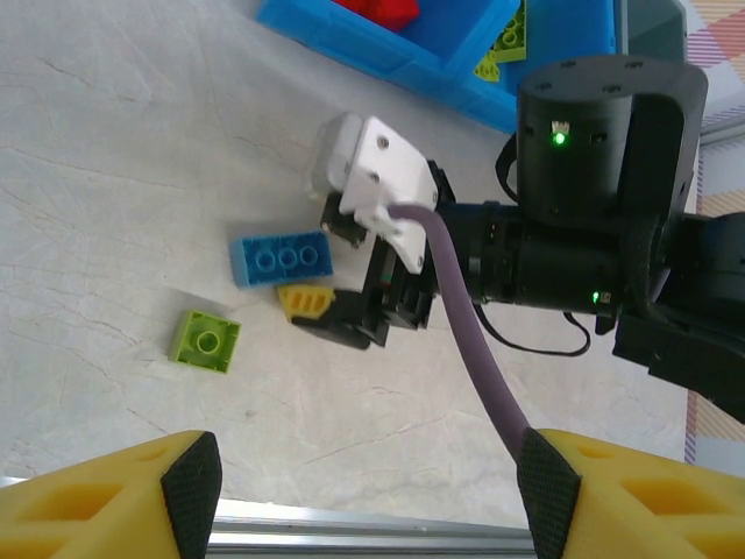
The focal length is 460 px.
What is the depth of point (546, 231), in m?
0.227
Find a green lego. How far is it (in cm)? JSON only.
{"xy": [206, 340], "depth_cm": 27.1}
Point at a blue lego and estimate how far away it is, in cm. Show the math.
Pixel: (281, 256)
Edge pixels: (231, 263), (331, 253)
Size in the image = √((331 - 231)² + (263 - 253)²) = 100 px
Actual size ≈ 6.7 cm
Depth = focal length × actual size / size in the image = 460 × 6.7 / 100 = 30.8 cm
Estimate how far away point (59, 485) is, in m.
0.068
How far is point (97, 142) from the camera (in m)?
0.261
